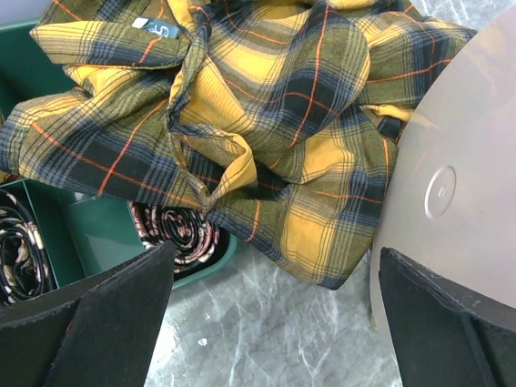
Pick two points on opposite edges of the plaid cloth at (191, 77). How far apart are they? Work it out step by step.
Real size ≈ 30.2 cm
Endpoints: (40, 22), (396, 153)
Size in pixels = √((396 − 40)² + (153 − 22)²) = 379 px
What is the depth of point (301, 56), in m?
0.28
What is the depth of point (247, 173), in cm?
22.8
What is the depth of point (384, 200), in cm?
34.0
